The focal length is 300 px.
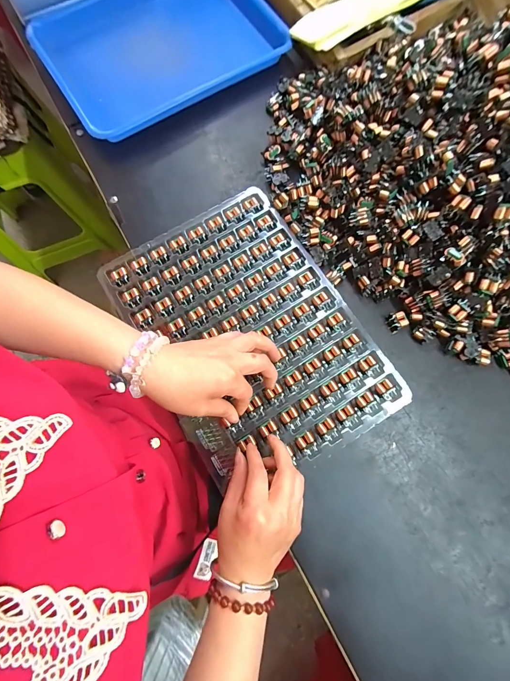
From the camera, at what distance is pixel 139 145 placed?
0.457 metres

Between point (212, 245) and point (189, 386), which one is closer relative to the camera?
point (189, 386)

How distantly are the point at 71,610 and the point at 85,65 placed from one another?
0.726 metres

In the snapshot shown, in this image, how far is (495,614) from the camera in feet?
0.991

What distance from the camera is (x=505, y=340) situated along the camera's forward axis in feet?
1.139

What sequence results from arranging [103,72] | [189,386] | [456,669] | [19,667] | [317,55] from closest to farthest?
1. [19,667]
2. [189,386]
3. [456,669]
4. [317,55]
5. [103,72]

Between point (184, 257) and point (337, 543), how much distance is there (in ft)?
1.230

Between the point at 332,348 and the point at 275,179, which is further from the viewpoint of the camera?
the point at 275,179

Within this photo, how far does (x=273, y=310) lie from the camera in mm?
369

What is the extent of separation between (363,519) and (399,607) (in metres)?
0.091

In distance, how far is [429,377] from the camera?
1.205 feet

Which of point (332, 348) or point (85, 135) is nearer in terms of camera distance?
point (332, 348)

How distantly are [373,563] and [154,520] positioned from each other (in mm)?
236

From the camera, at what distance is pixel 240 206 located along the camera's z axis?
0.408m

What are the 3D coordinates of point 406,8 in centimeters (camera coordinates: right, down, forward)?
(22.0, -48.1, 45.8)

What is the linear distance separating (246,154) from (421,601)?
587 mm

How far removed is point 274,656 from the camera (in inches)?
33.97

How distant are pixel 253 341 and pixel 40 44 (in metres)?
0.591

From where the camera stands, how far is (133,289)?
0.370m

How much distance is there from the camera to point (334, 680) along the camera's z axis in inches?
28.54

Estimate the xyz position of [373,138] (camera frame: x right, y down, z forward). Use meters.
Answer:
(0.142, -0.241, 0.371)

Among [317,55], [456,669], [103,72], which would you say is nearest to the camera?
[456,669]

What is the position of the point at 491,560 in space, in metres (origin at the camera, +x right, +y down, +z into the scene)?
(0.253, 0.236, 0.316)
